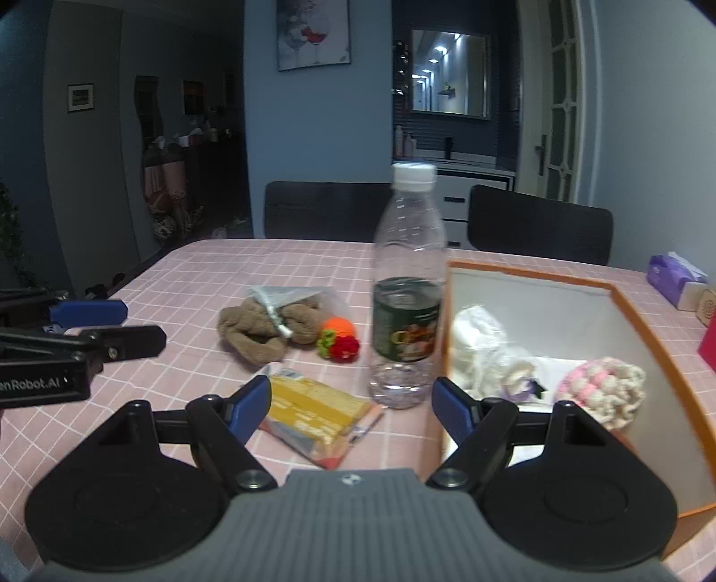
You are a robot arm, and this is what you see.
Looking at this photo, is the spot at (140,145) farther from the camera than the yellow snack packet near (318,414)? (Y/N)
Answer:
Y
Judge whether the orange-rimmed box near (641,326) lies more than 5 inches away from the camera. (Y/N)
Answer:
Y
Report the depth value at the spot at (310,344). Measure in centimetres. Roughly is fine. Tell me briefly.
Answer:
From where the picture was taken, the spot at (310,344) is about 42 centimetres away.
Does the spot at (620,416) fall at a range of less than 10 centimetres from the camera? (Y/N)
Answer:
N
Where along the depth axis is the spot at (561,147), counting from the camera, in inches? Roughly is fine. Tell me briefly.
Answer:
Measured from the camera, the spot at (561,147) is 55 inches away.
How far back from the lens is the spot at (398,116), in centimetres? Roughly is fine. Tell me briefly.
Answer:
The spot at (398,116) sits 221 centimetres from the camera.
